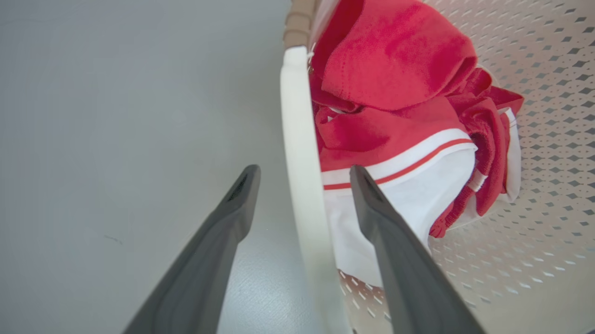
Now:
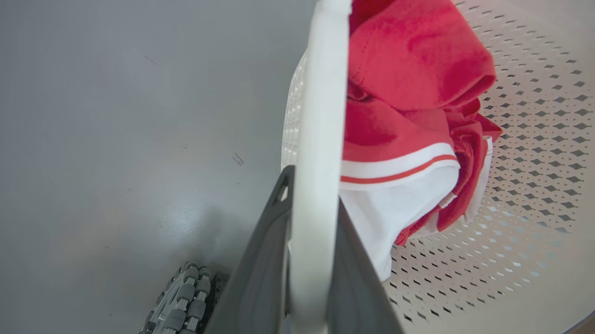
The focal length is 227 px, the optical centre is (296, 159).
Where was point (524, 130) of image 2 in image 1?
[546, 91]
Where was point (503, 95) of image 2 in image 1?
[513, 62]
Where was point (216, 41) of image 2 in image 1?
[226, 88]
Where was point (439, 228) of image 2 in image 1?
[480, 212]
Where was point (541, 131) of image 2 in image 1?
[565, 87]
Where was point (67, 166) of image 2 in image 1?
[127, 222]
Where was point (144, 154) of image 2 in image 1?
[186, 199]
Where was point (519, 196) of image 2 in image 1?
[562, 160]
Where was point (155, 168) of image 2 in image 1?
[198, 209]
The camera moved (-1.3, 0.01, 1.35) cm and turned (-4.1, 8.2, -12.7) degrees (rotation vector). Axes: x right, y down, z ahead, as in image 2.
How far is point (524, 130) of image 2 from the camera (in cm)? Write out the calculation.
In image 1: (546, 91)
Lens distortion: too large to triangulate
Depth ≈ 22.0 cm
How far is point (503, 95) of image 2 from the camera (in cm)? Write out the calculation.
In image 1: (513, 62)
Lens distortion: too large to triangulate
Depth ≈ 23.1 cm
